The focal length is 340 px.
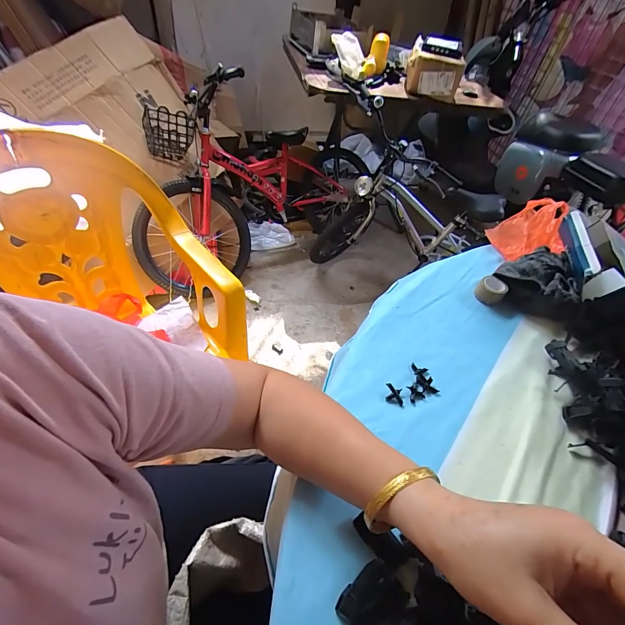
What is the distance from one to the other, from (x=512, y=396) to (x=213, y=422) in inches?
13.04

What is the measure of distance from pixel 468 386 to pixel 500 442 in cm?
6.6

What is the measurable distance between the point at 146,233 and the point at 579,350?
4.794ft

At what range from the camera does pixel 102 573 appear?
205 millimetres

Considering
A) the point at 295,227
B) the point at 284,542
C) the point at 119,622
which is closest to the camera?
the point at 119,622

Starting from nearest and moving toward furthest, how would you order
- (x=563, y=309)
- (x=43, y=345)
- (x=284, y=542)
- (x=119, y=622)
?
1. (x=43, y=345)
2. (x=119, y=622)
3. (x=284, y=542)
4. (x=563, y=309)

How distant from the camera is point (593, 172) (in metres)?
1.531

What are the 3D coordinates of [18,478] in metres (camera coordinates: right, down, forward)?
(-0.141, 0.080, 0.162)

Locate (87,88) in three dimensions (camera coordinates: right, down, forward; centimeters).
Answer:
(-95.5, -95.1, 143.2)

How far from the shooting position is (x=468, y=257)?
1.864ft

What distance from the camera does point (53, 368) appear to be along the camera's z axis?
17.8 cm

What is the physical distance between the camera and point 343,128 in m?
2.544

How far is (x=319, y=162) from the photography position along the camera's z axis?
2031 mm

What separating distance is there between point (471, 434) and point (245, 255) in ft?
4.922

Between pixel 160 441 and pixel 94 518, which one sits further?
pixel 160 441

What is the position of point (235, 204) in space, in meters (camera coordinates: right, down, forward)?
(-0.365, -0.508, 1.588)

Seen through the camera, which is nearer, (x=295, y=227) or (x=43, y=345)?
(x=43, y=345)

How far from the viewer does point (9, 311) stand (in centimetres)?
17.6

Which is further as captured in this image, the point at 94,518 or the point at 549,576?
the point at 94,518

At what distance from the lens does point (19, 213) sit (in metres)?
0.742

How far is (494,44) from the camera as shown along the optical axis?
77.06 inches

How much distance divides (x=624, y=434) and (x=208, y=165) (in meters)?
1.669

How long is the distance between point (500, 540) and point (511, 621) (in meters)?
0.031
